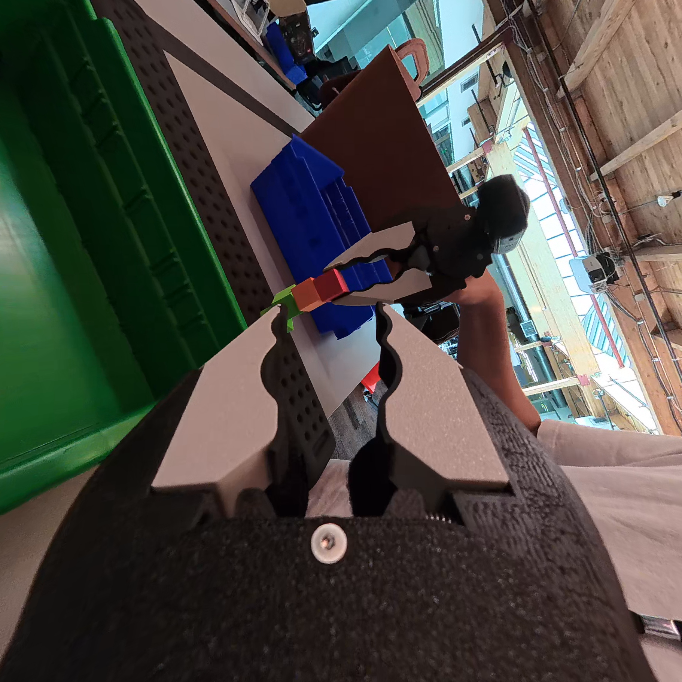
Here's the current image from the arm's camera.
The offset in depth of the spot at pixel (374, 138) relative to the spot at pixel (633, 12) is -2240 millimetres.
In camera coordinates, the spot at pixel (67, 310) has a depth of 200 millimetres.
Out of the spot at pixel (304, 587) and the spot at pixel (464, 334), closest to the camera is the spot at pixel (304, 587).
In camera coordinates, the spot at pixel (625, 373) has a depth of 5063 millimetres.
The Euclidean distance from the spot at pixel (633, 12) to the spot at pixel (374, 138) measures 4454 millimetres.
